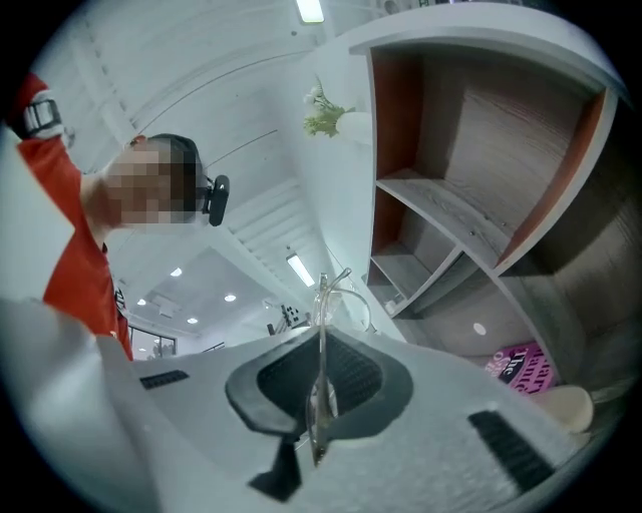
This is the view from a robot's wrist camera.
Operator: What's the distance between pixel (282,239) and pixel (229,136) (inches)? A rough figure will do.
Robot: Close to 66 in.
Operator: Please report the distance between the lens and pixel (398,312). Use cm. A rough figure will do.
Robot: It's roughly 56 cm from the lens.
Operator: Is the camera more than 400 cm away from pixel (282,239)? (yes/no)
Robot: no
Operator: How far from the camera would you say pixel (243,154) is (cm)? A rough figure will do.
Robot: Maybe 136 cm.
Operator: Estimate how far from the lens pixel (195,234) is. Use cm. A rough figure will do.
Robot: 146 cm, roughly.
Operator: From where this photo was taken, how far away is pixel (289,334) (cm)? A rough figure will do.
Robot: 10 cm.
